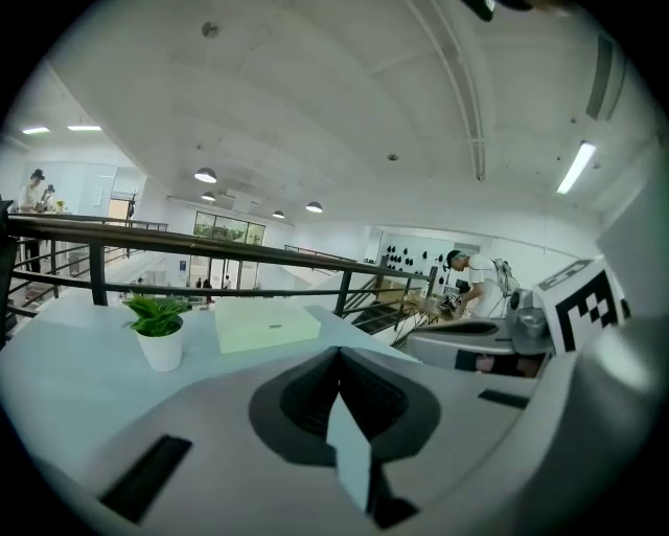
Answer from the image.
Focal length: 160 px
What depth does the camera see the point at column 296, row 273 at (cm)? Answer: approximately 699.4 cm
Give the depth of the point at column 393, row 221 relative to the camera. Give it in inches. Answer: approximately 156.0 in
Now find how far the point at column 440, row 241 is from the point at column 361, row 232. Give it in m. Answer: approximately 2.722 m
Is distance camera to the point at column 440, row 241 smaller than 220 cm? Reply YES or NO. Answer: NO
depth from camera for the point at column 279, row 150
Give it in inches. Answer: approximately 137.8 in
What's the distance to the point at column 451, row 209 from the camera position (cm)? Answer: approximately 297.3 cm
